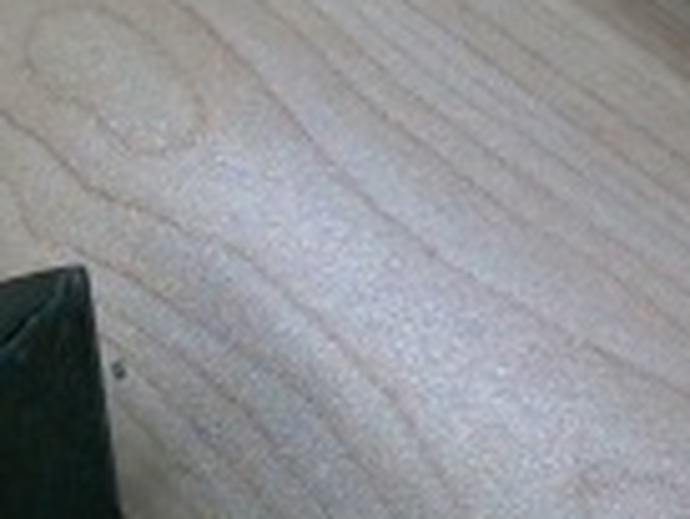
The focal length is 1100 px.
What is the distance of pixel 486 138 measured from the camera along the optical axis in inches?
4.38

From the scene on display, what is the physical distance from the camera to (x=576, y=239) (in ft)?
0.343

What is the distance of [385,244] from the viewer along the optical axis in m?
0.108

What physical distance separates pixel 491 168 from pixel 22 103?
0.050 meters

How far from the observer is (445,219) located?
0.108 metres

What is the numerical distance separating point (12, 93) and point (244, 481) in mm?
51

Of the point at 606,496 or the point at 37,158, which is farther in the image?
the point at 37,158

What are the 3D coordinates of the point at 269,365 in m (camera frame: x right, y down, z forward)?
(-0.006, 0.010, 0.104)

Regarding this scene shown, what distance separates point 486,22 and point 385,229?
2.7cm

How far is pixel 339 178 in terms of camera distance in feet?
0.367

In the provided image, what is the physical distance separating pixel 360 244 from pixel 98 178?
28mm

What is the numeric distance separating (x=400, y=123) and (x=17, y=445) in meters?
0.055

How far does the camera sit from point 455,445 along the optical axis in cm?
9.8

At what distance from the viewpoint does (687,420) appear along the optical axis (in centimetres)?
9.5

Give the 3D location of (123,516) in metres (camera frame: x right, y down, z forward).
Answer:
(-0.019, 0.022, 0.100)

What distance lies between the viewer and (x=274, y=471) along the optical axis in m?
0.100

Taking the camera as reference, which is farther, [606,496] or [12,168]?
[12,168]

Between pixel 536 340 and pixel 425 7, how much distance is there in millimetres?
41

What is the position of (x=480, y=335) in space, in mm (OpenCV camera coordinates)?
(13, 7, 102)

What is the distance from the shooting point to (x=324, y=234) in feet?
0.359
